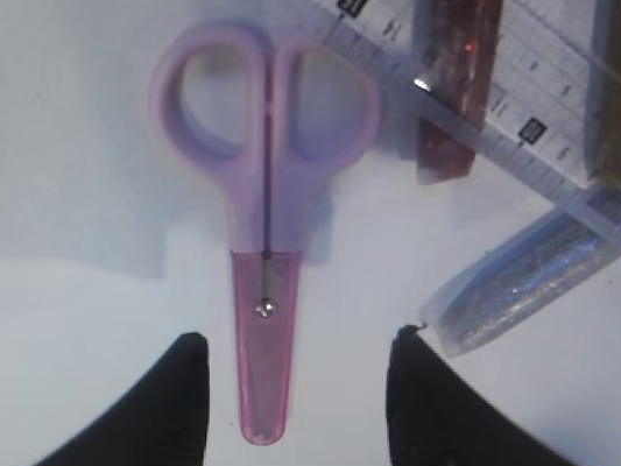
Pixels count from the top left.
* **the red glitter glue pen near [458, 66] ↔ the scissors near [266, 218] distance:** 6 cm.
* **depth of the scissors near [266, 218]:** 14 cm.
* **farther of the spot at [524, 142] and the silver glue pen near [545, 282]:** The silver glue pen near [545, 282].
